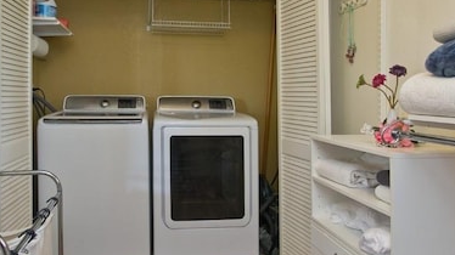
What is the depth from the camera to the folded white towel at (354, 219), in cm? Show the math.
Edge pixels: (328, 211), (388, 227)
True size parallel to the image plane: about 29.1 cm
Apparent size = sqrt((388 - 328)^2 + (227 - 211)^2) = 62 px
Focal length: about 370 px
Distance from the camera = focal length * true size / apparent size = 370 * 29.1 / 62 = 173.7 cm
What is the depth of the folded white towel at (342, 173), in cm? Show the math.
Edge pixels: (313, 170), (378, 182)
True size parallel to the image plane: about 29.5 cm
Apparent size = sqrt((378 - 313)^2 + (182 - 170)^2) = 66 px
Distance from the camera = focal length * true size / apparent size = 370 * 29.5 / 66 = 165.4 cm
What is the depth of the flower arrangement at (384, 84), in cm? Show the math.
Edge pixels: (401, 65), (389, 109)
True size parallel to the image plane: about 21.6 cm
Apparent size = sqrt((401 - 389)^2 + (109 - 65)^2) = 46 px
Distance from the camera = focal length * true size / apparent size = 370 * 21.6 / 46 = 173.7 cm
